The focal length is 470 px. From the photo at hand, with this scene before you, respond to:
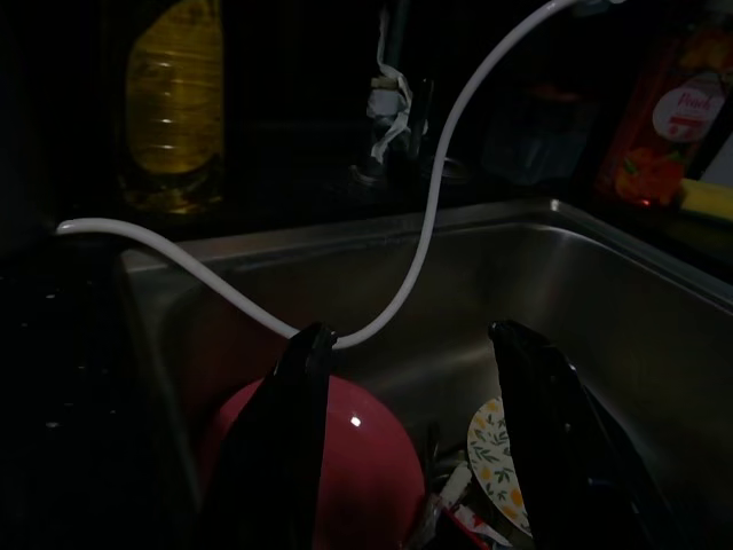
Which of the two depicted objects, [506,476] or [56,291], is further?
[506,476]

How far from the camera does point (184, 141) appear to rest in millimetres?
368

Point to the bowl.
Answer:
(344,458)

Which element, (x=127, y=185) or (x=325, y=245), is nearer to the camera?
(x=127, y=185)

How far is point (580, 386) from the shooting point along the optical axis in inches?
3.09

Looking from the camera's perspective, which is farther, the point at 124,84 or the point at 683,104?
the point at 683,104

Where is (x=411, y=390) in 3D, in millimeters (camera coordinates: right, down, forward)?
(47, 136, 535)

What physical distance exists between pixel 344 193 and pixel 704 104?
16.33 inches

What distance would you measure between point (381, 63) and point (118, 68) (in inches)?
8.67

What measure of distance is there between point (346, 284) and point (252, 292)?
9.8 centimetres

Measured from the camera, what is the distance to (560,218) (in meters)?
0.584

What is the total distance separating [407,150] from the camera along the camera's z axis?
43.3cm

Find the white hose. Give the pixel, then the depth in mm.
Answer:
(417,265), 472 mm

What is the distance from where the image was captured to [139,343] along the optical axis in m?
0.267

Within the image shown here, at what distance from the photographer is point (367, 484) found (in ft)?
1.431

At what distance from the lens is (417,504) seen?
413 millimetres

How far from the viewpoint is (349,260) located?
0.446m

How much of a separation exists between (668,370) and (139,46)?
575 mm

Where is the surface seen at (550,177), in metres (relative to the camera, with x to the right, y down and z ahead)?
(0.238, -0.127, 0.614)
